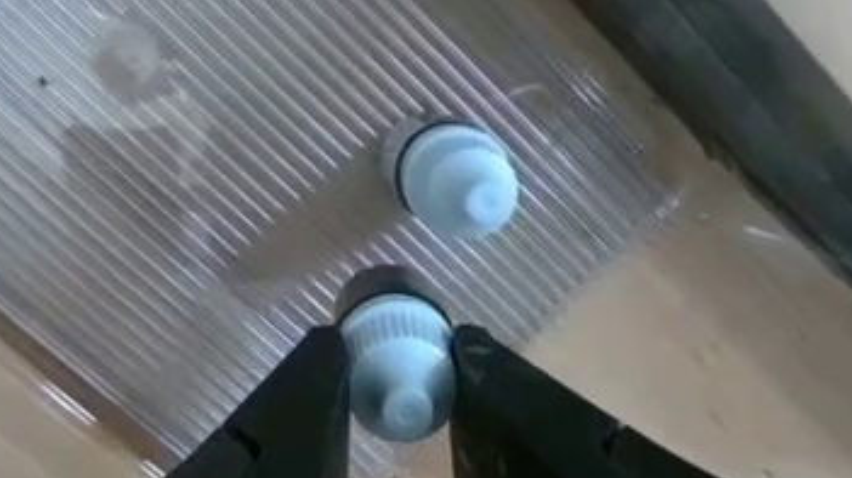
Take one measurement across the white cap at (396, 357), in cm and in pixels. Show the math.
Actual size: about 1.9 cm
Endpoints: (393, 294), (402, 439)
Apparent size = sqrt((402 - 393)^2 + (439 - 294)^2) = 145 px
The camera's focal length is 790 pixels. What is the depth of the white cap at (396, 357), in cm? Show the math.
Depth = focal length * actual size / apparent size = 790 * 1.9 / 145 = 10.4 cm
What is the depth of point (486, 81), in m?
0.160
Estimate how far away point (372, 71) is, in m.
0.158
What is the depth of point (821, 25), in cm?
14.6
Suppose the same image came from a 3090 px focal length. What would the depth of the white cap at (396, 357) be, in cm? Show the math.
Depth = focal length * actual size / apparent size = 3090 * 1.9 / 145 = 40.5 cm
